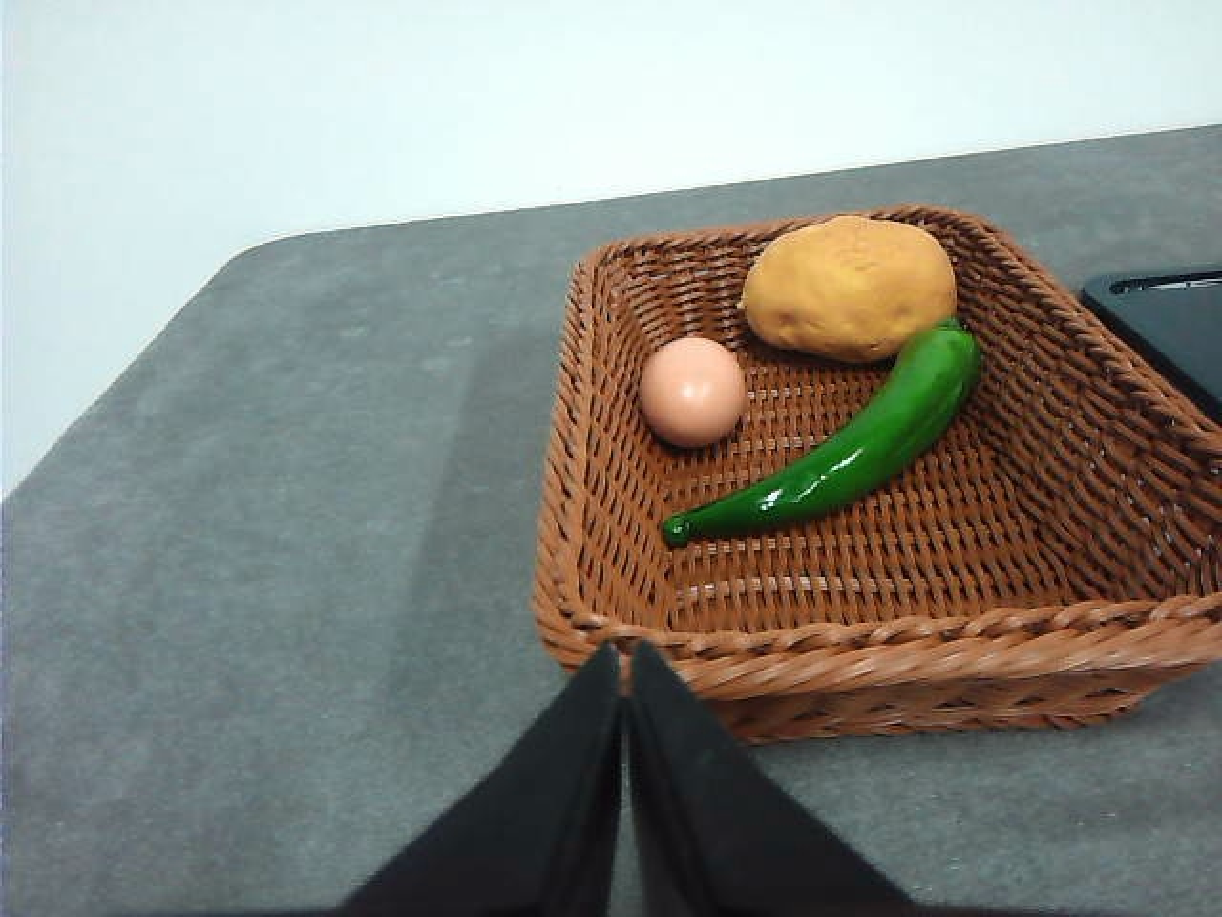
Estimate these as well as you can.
In the image, is the rough orange-yellow fruit at (842, 287) down or up with respect to the wicker basket at (1028, 577)?
Answer:
up
I'm trying to figure out the layout here. Is the rough orange-yellow fruit at (842, 287) on the left or the right of the wicker basket at (1028, 577) in the photo?
Answer:
left
Is the rough orange-yellow fruit at (842, 287) wider than 3.8 centimeters in width?
Answer:
yes
In this photo, would you say the wicker basket at (1028, 577) is down or up from the shiny green pepper?
Answer:
down
